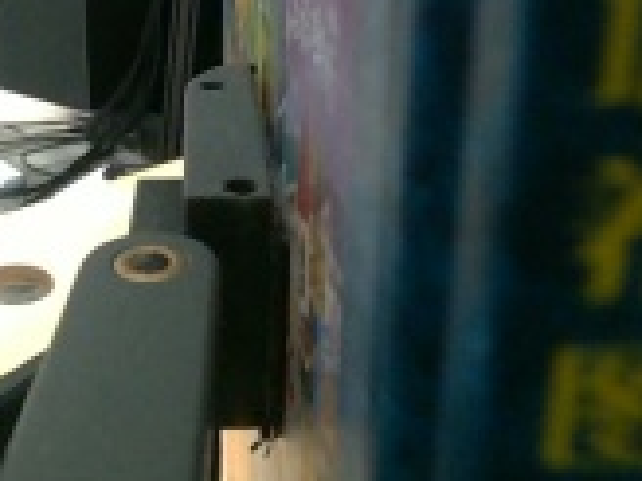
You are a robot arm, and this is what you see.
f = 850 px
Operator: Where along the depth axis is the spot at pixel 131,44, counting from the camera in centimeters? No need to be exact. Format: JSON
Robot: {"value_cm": 183}
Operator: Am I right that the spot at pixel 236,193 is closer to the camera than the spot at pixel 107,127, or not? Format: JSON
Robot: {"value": true}
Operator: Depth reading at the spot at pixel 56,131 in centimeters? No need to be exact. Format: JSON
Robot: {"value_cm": 216}
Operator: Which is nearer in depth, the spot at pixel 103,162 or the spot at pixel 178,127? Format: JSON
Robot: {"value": "spot at pixel 178,127"}
